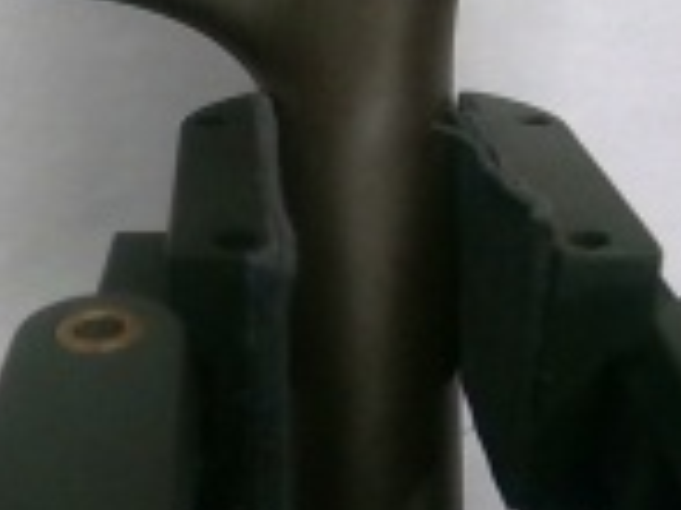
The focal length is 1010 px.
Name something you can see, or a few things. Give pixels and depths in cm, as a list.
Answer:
- dark comb [335,2]: 9.7 cm

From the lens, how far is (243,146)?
9.6cm

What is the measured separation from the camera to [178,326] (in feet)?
0.260

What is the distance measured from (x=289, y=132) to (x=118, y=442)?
4.2 cm

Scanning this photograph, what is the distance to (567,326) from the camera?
8.3 centimetres

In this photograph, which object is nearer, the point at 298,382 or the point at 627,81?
the point at 298,382

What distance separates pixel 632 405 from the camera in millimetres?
83

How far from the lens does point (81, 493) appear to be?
61 mm

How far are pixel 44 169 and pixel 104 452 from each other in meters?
0.087

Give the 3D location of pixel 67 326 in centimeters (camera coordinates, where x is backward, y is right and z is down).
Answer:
(-7.9, -2.2, 0.6)

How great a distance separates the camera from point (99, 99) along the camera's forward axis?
0.148 meters

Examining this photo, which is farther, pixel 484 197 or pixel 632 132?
pixel 632 132

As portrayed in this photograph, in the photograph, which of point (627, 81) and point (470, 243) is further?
point (627, 81)

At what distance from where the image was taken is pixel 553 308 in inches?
3.25

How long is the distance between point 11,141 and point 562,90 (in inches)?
3.38

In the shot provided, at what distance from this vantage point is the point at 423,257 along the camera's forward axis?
0.099 m

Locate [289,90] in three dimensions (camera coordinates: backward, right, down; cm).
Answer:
(-9.8, -0.5, -1.6)

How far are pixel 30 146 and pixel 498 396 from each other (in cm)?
8.4
